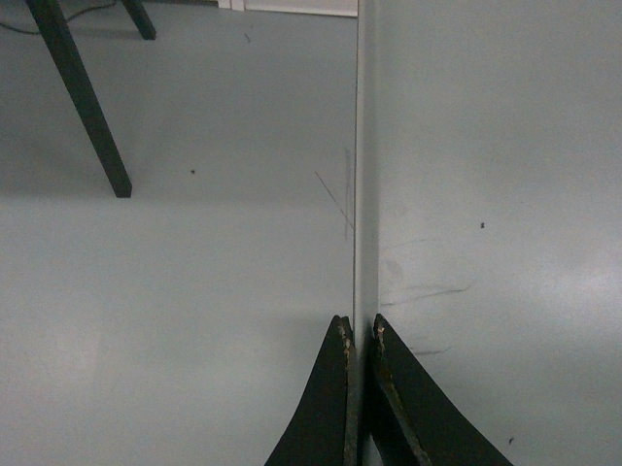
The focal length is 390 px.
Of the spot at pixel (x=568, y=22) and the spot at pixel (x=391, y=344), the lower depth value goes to the spot at pixel (x=391, y=344).
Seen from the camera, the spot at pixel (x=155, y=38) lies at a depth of 1237 mm.
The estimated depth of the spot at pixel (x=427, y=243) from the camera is 107 mm.
